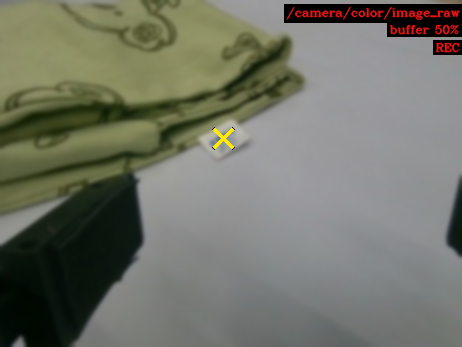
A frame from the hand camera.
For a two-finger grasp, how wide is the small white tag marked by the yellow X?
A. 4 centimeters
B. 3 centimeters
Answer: B. 3 centimeters
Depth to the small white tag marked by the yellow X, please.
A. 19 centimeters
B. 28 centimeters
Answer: A. 19 centimeters
